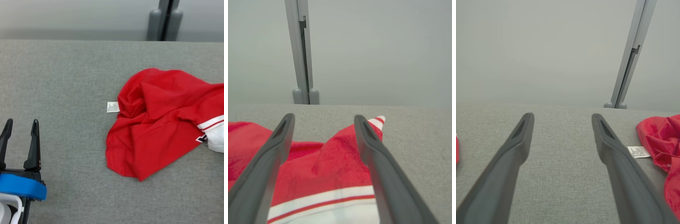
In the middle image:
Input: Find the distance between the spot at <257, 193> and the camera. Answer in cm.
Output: Roughly 5.6 centimetres.
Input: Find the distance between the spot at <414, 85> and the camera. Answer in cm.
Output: Roughly 59.8 centimetres.
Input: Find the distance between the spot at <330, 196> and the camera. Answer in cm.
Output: Roughly 15.3 centimetres.
